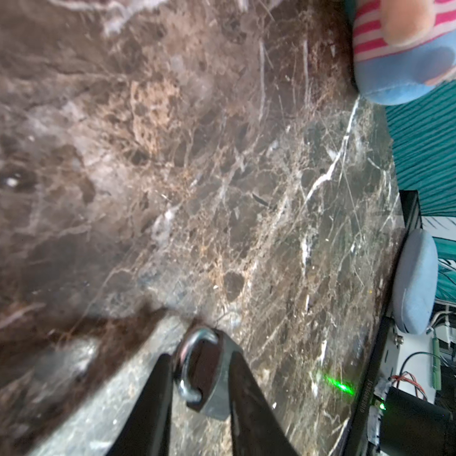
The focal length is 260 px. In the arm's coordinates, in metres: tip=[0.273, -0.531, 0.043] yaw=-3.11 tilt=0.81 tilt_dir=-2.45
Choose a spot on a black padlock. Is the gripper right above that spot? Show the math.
Black padlock: pixel (203, 352)
Going straight down, the gripper lands at: (161, 345)
Offset right in the picture ≈ 0.017 m
Offset up in the picture ≈ -0.006 m
Picture right, in the arm's axes = (cos(yaw), sin(yaw)) = (cos(-3.11), sin(-3.11)) = (-1.000, -0.032)
Picture up, in the arm's axes = (-sin(yaw), cos(yaw)) = (0.032, -1.000)
Move = offset right · picture right + offset up · picture up = 0.017 · (-1.000, -0.032) + (-0.006) · (0.032, -1.000) = (-0.017, 0.005) m
Goal = tip + move = (0.273, -0.531) + (-0.017, 0.005) = (0.256, -0.526) m
Length of the move = √((-0.017)² + 0.005²) = 0.018 m
Lined up (within 0.02 m)? 0.018 < 0.02, so yes
